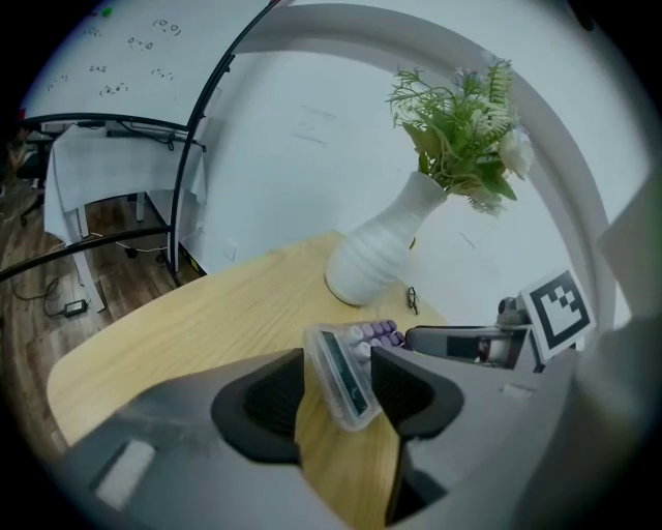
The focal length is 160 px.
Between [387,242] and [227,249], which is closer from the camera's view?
[387,242]

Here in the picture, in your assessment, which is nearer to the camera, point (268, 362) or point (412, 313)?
point (268, 362)

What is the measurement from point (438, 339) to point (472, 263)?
1.500ft

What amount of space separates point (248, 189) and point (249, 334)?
62.2cm

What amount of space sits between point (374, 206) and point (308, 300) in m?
0.378

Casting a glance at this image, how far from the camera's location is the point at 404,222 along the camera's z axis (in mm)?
172

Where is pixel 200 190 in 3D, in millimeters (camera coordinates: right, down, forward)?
(-615, -351, 545)

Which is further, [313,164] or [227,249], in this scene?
[227,249]

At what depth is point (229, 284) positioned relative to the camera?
14.0 centimetres

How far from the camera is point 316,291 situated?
211 mm

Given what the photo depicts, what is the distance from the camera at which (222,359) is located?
0.091 metres

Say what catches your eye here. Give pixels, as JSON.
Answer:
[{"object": "calculator", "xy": [340, 378]}]

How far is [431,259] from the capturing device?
0.443 metres

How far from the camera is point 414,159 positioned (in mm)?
372

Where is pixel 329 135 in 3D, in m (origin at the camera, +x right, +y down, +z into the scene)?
(-0.014, -0.424, 0.412)

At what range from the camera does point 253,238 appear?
60.1 cm

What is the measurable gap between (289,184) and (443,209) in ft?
1.653

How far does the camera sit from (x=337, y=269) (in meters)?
0.208
